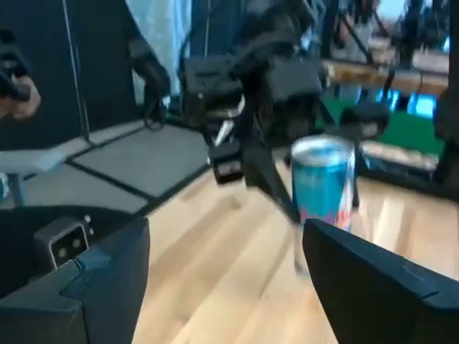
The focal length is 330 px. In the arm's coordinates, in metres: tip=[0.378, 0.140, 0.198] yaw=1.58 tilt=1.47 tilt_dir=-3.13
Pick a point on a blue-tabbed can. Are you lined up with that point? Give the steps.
Blue-tabbed can: at (321, 152)
Going straight down, the gripper lands: below the image
Error right in the image: about 0.092 m
Error up in the image: about 0.175 m
Image right, in the arm's axes = (cos(yaw), sin(yaw)) = (cos(1.58), sin(1.58)) = (-0.009, 1.000)
Image up, in the arm's axes = (-sin(yaw), cos(yaw)) = (-1.000, -0.009)
Move = error right * image right + error up * image up = 0.092 * (-0.009, 1.000) + 0.175 * (-1.000, -0.009) = (-0.176, 0.090) m
Goal = tip + move = (0.378, 0.140) + (-0.176, 0.090) = (0.202, 0.230) m
Distance to move = sqrt((-0.176)^2 + 0.090^2) = 0.198 m
Lined up (within 0.02 m)? 0.198 >= 0.02, so no
